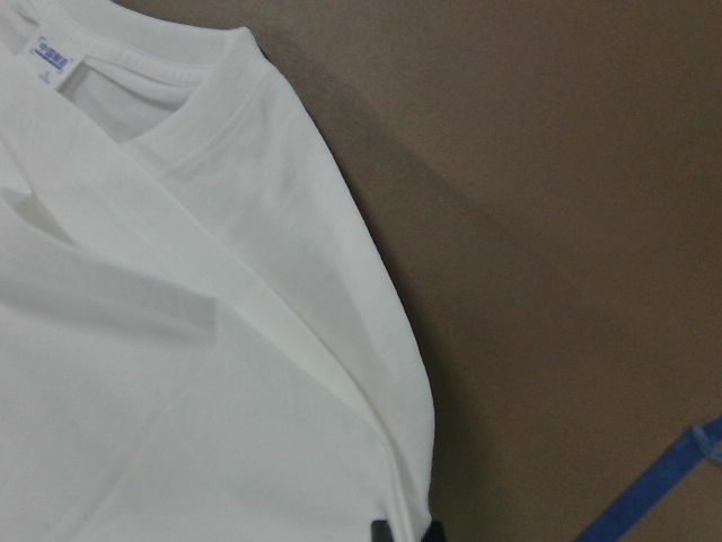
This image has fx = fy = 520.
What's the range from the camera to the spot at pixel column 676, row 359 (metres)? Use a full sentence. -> Along the camera's viewing axis, the spot at pixel column 676, row 359 is 0.186 metres out.
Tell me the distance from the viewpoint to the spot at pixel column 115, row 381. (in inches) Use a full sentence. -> The spot at pixel column 115, row 381 lies at roughly 9.1 inches from the camera.
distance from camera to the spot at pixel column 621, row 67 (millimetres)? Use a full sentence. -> Measured from the camera, the spot at pixel column 621, row 67 is 195 millimetres away.
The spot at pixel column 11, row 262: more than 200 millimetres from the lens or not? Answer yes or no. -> yes
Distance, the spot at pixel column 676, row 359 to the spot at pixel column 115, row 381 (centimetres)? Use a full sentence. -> The straight-line distance between the spot at pixel column 676, row 359 and the spot at pixel column 115, row 381 is 22.7 centimetres.
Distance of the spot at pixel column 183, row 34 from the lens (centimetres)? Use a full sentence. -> In this image, the depth of the spot at pixel column 183, row 34 is roughly 23.2 centimetres.
